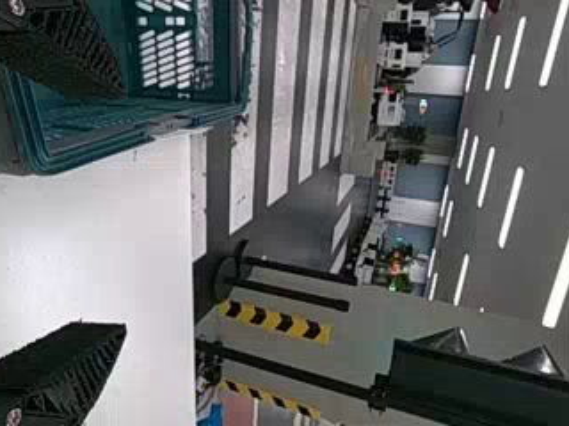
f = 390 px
Between the surface at [399, 75] and the surface at [267, 112], the lens is nearest to the surface at [267, 112].
Given the surface at [546, 336] and the surface at [136, 238], the farther one from the lens is the surface at [546, 336].
A string stretched from the surface at [349, 66] to the surface at [399, 75] would measure 4.4 m.
The depth at the surface at [349, 66] is 5.9 m.
The estimated distance from the surface at [205, 208] to the surface at [546, 336] is 2.5 m.
